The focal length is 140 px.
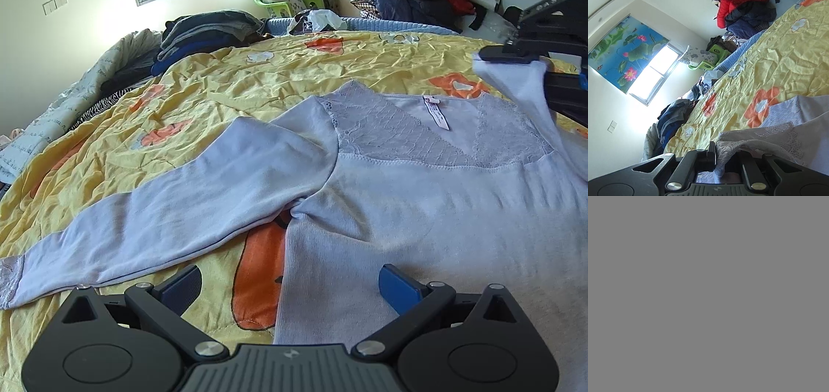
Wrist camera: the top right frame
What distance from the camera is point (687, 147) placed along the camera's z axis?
52.0 cm

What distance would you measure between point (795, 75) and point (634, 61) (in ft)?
7.968

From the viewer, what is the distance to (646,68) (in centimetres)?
221.2

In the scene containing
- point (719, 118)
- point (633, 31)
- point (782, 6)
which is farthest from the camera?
point (633, 31)

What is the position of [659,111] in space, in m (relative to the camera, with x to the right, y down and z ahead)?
(-0.771, 0.203, 2.155)

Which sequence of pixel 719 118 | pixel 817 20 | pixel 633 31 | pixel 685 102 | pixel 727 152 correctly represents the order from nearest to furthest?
pixel 727 152
pixel 817 20
pixel 719 118
pixel 685 102
pixel 633 31

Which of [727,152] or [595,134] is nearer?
[727,152]

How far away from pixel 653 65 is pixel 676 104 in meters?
1.754

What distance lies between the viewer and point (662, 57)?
2.387 metres

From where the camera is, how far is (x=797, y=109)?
0.587 feet

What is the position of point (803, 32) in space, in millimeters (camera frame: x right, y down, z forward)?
(239, -177, 284)

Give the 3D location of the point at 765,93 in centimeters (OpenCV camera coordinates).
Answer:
(12.2, -1.2, 29.4)

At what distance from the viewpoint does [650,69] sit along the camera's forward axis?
7.421ft

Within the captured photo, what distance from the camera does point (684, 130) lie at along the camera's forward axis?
683mm

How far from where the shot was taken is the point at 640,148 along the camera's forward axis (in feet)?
6.224

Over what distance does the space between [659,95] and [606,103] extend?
907 millimetres

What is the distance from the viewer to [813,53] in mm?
216

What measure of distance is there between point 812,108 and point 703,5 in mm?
2463

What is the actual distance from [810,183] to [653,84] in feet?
7.871

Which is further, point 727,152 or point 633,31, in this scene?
point 633,31

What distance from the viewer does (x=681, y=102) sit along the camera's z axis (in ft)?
2.787

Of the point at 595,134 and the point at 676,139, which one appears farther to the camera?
the point at 595,134

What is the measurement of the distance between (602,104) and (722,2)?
83.61 inches
